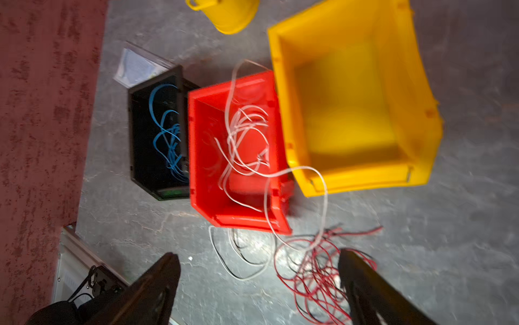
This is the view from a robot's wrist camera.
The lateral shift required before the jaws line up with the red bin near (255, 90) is 0.3 cm left.
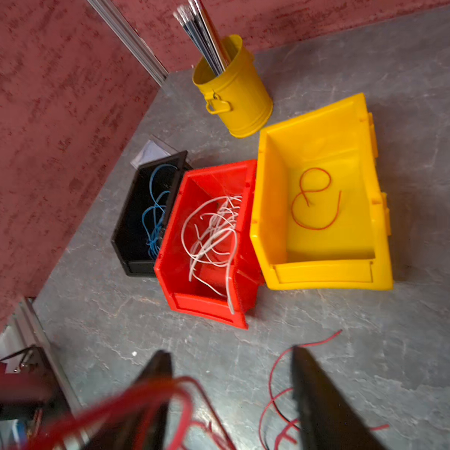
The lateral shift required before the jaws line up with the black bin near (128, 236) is 17.1 cm left.
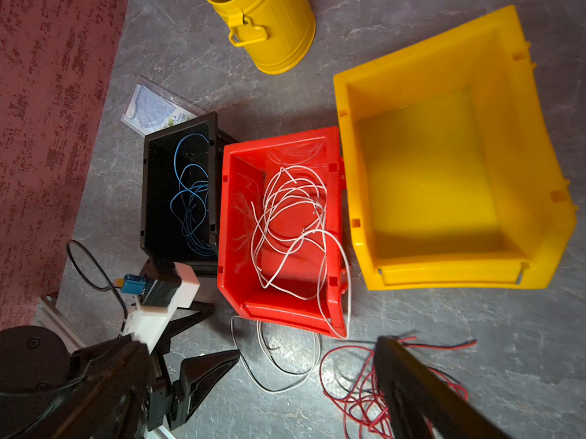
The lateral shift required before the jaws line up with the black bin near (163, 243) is 13.1 cm left.
